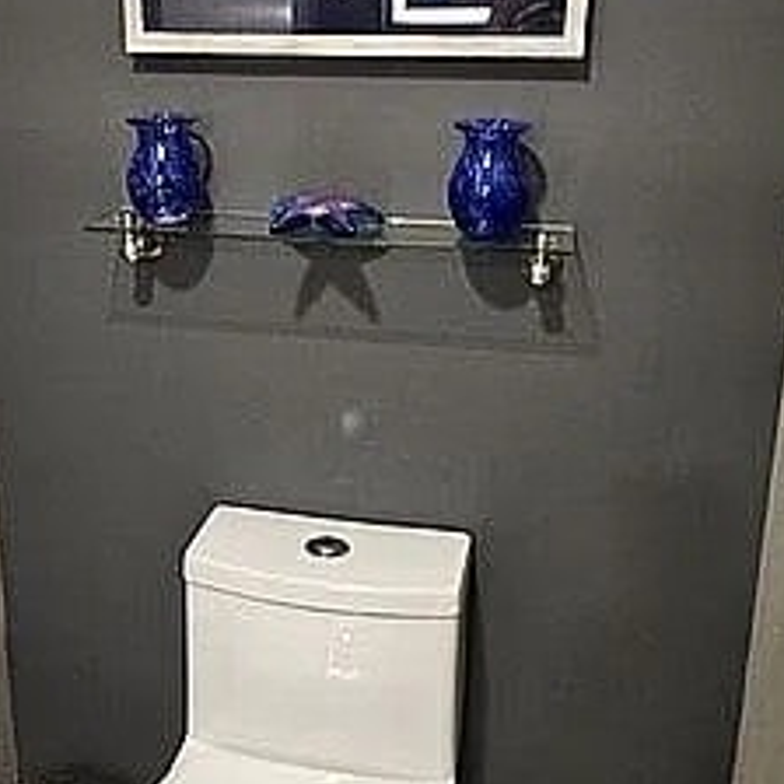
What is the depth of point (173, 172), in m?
1.510
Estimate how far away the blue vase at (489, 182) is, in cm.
141.3
